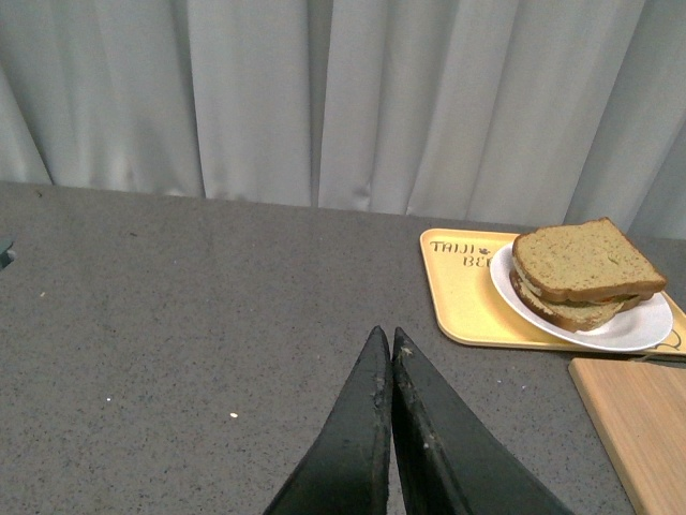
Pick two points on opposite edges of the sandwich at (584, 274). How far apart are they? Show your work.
Actual size ~ 12.5 cm
Opposite edges: (557, 225), (609, 319)
Apparent size = sqrt((609 - 557)**2 + (319 - 225)**2) = 107 px
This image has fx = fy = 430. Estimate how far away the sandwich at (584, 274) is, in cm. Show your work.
Distance = focal length * actual size / apparent size = 430 * 12.5 / 107 = 50.2 cm
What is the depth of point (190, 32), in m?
0.549
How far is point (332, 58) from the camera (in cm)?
54.8
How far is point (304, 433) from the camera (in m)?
0.368
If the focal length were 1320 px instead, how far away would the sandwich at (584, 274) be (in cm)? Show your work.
Distance = focal length * actual size / apparent size = 1320 * 12.5 / 107 = 154.2 cm
